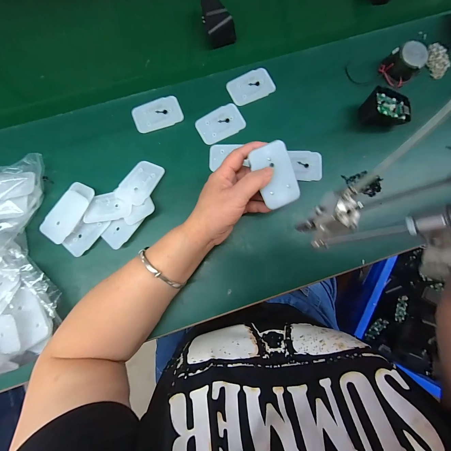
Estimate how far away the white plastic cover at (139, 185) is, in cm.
31.9
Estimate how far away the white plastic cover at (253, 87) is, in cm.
35.7
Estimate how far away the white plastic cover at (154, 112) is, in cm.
34.0
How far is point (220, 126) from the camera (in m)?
0.34
